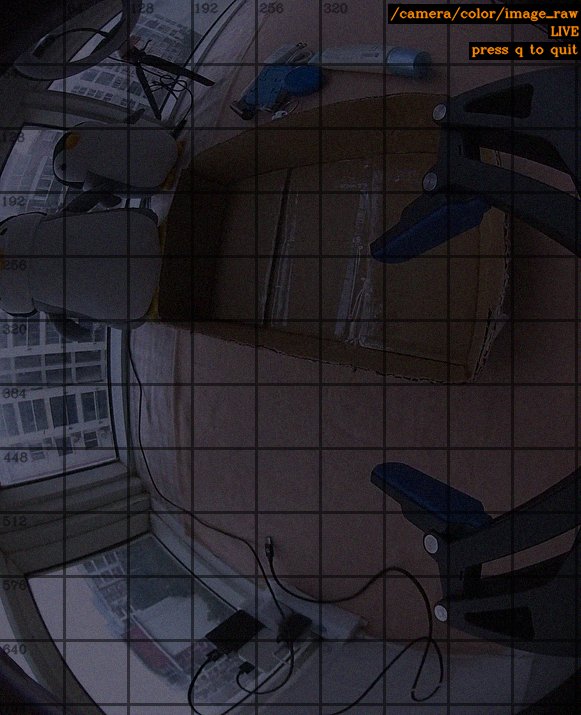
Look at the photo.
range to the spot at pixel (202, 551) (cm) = 34.0
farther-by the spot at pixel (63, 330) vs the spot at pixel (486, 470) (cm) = 12.7
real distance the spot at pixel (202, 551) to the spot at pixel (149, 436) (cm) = 20.9
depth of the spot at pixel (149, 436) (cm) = 40.2
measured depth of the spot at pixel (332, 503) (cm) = 21.6
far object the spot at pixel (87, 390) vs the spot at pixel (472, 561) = spot at pixel (87, 390)
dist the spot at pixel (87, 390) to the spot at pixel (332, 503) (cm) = 48.9
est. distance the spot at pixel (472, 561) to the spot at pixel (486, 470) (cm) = 13.4
